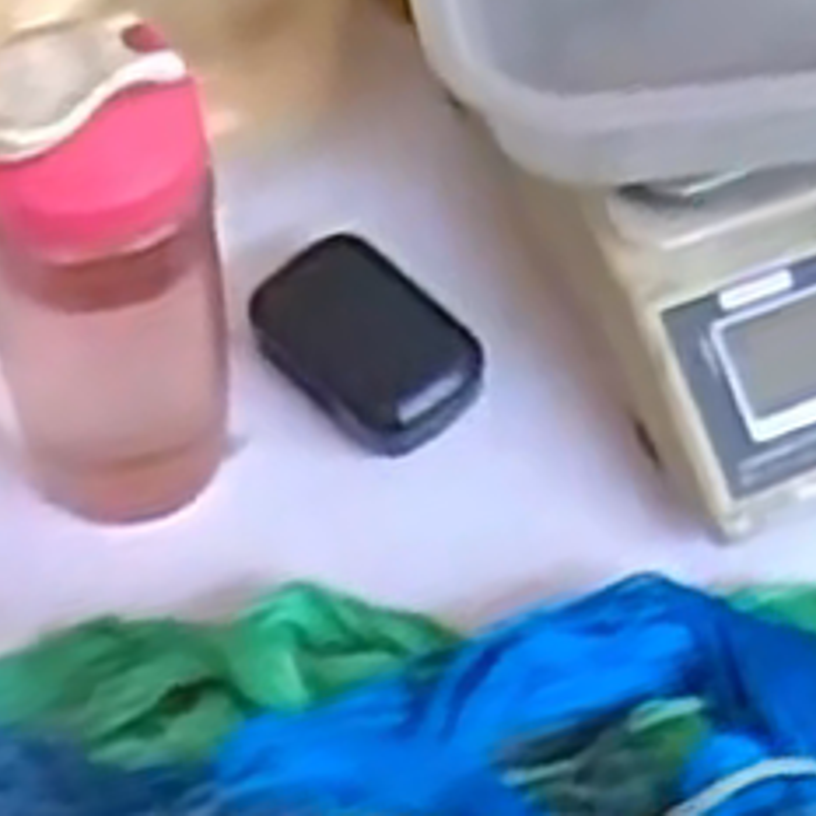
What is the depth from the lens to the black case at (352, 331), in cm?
79.2
